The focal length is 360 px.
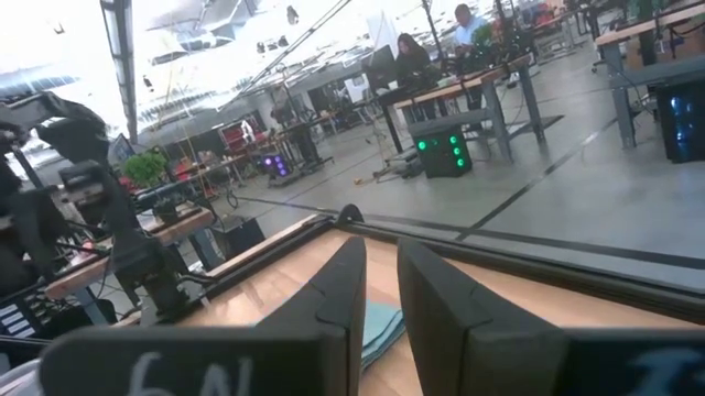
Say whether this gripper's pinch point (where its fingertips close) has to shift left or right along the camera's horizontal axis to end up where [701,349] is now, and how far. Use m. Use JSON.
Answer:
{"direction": "right", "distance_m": 0.023}

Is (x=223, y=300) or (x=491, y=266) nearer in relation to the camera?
(x=491, y=266)

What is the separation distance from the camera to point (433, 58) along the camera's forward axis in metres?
3.538

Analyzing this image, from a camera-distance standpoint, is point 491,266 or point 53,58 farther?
point 53,58

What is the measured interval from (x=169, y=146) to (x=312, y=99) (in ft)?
6.692

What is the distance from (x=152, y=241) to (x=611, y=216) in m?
2.217

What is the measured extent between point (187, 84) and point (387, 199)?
3106mm

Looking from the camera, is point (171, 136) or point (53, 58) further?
point (171, 136)

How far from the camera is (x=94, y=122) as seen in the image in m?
0.629

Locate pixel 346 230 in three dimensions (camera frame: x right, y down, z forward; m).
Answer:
(-0.009, 0.074, 0.769)

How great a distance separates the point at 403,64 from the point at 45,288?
10.809ft

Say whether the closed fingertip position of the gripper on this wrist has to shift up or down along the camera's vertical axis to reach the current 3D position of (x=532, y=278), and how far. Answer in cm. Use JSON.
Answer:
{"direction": "down", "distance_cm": 7.2}

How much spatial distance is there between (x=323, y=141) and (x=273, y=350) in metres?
5.262

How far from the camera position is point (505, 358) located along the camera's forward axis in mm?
47

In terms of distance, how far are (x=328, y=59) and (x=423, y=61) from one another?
68.73 inches

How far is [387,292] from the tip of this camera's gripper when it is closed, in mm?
391

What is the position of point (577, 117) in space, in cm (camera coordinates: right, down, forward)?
(238.8, -83.3, 371.7)

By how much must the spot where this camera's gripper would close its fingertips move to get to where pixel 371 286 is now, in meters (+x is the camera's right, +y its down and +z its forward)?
(0.019, 0.111, 0.402)

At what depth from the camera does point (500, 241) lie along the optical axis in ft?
7.023

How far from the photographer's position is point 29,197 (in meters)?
0.334

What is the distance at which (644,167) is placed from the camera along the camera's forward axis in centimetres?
228.1

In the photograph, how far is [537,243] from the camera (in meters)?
1.980

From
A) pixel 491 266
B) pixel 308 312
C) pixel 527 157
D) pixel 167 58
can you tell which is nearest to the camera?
pixel 308 312

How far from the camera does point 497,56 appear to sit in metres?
3.408

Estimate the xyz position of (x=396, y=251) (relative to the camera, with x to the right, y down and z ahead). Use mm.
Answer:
(75, 91, 589)

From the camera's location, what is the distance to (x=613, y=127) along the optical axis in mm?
3142

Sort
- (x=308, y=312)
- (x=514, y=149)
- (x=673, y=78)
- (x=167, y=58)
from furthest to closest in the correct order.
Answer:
(x=167, y=58), (x=514, y=149), (x=673, y=78), (x=308, y=312)
